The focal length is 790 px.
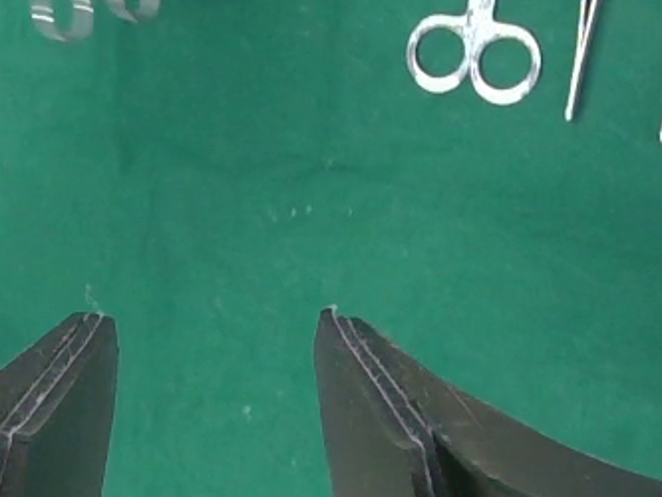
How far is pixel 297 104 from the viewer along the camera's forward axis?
36.0 cm

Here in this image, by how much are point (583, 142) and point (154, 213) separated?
8.59 inches

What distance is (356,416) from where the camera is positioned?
11.4 centimetres

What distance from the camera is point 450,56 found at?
12.72 inches

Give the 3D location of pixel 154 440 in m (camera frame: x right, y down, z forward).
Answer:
(-0.106, 0.115, 0.461)

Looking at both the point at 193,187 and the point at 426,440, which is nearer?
the point at 426,440

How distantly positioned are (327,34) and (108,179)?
156mm

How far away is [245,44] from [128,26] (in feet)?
0.237

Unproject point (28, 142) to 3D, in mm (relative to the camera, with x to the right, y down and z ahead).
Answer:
(-180, -63, 446)

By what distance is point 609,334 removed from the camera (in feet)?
1.065

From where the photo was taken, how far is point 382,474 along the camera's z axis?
0.097m

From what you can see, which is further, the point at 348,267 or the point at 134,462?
the point at 134,462

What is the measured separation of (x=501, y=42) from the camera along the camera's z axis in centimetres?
31.3

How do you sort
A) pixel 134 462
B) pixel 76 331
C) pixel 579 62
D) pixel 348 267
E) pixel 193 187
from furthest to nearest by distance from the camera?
pixel 134 462, pixel 193 187, pixel 348 267, pixel 579 62, pixel 76 331

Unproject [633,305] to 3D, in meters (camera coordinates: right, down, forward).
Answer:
(0.114, 0.021, 0.318)

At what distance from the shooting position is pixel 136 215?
0.422 metres

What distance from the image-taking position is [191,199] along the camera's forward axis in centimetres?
40.2

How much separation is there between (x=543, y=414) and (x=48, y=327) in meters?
0.299

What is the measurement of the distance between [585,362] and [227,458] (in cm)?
20.4

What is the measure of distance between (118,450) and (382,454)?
0.419 m

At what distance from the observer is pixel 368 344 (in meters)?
0.121

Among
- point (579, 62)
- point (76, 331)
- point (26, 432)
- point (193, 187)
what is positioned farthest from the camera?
point (193, 187)

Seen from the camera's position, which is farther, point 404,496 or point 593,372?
point 593,372
